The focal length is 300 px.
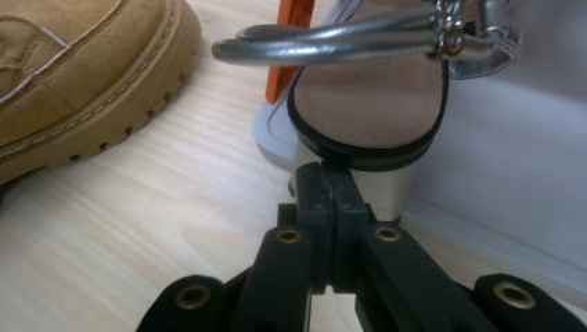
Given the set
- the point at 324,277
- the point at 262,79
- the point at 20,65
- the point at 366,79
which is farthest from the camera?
the point at 262,79

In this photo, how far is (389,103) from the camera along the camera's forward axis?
3.69 inches

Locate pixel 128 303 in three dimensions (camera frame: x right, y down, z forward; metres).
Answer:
(-0.086, 0.072, 0.156)

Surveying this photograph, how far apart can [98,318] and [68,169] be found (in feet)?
0.328

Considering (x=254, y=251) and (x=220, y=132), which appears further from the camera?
(x=220, y=132)

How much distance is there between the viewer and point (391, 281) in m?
0.057

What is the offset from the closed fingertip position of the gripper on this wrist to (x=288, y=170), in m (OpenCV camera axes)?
(-0.011, -0.004, 0.064)

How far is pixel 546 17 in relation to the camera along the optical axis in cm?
19.3

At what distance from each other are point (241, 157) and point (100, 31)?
0.103 meters

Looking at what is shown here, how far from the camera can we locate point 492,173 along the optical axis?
0.151 m

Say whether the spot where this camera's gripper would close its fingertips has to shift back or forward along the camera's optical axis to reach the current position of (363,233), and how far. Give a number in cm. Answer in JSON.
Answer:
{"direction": "back", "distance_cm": 4.0}

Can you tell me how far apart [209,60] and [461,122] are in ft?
0.573

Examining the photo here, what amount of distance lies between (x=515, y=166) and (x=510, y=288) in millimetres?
119

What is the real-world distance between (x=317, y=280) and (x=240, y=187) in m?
0.108

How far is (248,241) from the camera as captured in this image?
162 mm

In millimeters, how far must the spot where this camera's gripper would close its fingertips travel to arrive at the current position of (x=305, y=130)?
26

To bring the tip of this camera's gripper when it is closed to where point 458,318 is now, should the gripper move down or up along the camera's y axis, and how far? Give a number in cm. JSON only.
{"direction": "down", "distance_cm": 1.8}

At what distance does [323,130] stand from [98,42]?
0.483ft

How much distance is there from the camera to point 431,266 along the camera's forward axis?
2.39 inches

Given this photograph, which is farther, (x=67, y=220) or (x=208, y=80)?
(x=208, y=80)

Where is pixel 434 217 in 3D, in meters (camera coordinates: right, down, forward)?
(0.069, 0.025, 0.146)

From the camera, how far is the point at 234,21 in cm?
23.9

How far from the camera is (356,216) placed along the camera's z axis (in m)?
0.075

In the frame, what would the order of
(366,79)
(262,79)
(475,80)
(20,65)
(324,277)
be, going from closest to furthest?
(324,277)
(366,79)
(20,65)
(475,80)
(262,79)

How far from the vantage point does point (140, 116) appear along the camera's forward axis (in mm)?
196

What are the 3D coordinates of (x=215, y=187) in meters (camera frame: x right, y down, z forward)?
(-0.046, 0.013, 0.179)
